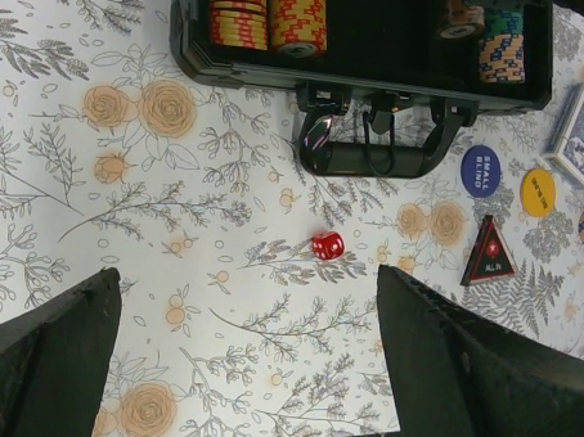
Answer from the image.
If you want to line up with the yellow button at [538, 193], is it a left or a right move? Answer: right
Distance between end-effector fingertips and the red triangular marker? A rough figure will do. Answer: 38 cm
Figure out the distance from the fingertips to the blue button at [481, 174]. A rough figure will do. Answer: 38 cm
Forward distance along the gripper's axis, fingertips to the yellow button at [538, 193]? A rough figure will do. Answer: 25 cm
